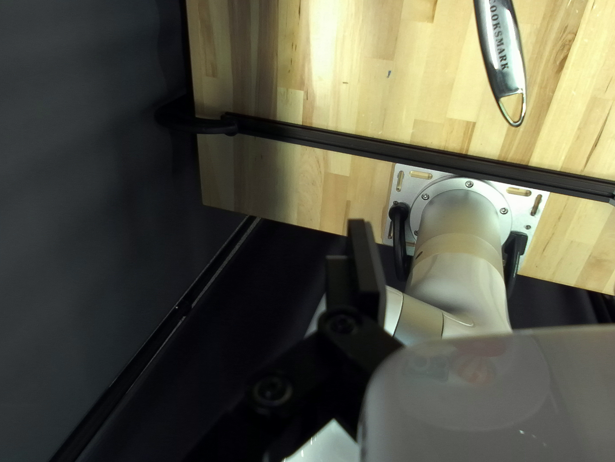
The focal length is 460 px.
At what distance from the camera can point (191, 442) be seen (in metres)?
0.71

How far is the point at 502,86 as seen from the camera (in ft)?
1.10

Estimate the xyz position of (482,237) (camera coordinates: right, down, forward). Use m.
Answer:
(0.177, 0.007, 0.455)

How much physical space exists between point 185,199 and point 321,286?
34.5 centimetres

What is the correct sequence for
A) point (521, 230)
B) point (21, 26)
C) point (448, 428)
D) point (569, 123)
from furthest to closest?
point (521, 230), point (569, 123), point (21, 26), point (448, 428)

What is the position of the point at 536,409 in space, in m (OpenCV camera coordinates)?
(0.033, 0.026, 0.065)

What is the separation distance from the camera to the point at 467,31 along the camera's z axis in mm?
482

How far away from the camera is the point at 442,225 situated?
48.1cm

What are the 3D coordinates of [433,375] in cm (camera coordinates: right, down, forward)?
(2.0, 2.3, 7.1)

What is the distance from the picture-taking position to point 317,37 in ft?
1.75

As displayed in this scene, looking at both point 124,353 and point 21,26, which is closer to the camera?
point 21,26

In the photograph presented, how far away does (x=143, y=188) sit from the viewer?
686 millimetres

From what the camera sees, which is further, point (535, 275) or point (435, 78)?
point (535, 275)

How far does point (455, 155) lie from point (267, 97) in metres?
0.25

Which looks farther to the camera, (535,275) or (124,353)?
(124,353)

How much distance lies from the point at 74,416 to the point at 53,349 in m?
0.14

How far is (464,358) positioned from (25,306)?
1.874 feet

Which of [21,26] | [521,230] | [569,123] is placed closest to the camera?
[21,26]

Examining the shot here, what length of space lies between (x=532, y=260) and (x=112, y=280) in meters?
0.59

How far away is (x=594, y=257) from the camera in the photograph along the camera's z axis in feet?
1.86

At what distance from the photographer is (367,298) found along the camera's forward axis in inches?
4.25

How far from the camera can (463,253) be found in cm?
43.0
